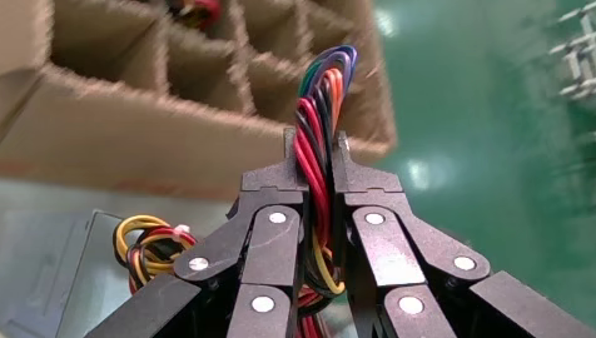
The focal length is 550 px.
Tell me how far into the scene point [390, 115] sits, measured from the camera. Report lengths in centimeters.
approx. 63.3cm
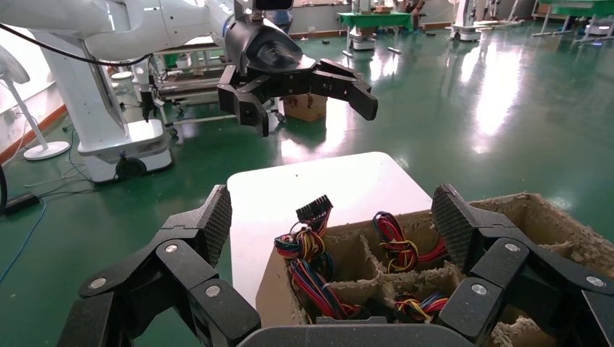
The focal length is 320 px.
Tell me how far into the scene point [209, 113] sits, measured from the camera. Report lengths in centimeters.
approx. 325.3cm
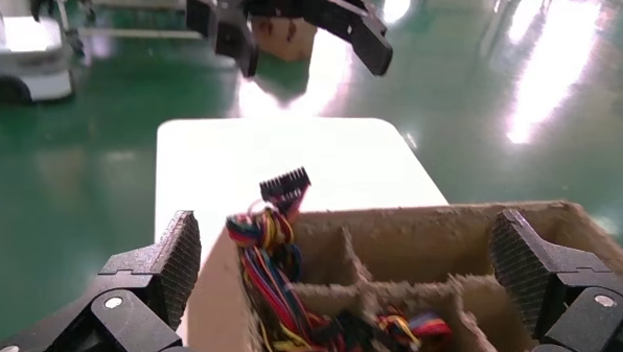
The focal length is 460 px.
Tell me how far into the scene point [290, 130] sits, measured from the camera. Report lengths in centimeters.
approx. 107.3cm
